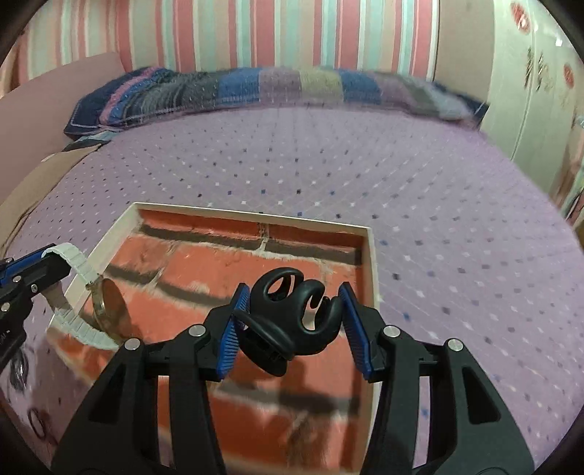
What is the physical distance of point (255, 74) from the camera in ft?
2.463

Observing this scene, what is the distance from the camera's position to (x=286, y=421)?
5.10 inches

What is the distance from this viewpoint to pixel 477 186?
387 mm

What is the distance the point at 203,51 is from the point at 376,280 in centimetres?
163.4

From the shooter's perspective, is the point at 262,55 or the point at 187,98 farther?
the point at 262,55

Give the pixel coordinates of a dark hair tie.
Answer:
(16,365)

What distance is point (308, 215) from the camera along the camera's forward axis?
0.305 m

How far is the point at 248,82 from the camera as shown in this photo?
2.404 feet

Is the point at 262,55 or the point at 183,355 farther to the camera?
the point at 262,55

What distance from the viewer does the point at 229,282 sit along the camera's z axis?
0.227m

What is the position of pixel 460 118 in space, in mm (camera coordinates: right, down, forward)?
(837, -561, 771)

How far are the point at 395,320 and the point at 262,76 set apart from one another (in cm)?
92.2

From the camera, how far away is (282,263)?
0.246 m

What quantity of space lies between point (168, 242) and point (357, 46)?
154.2 cm

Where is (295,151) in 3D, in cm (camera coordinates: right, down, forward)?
(0.9, -16.9, 44.7)

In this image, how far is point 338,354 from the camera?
17.3cm

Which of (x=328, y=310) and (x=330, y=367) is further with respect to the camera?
(x=330, y=367)

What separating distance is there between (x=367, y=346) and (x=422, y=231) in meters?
0.270
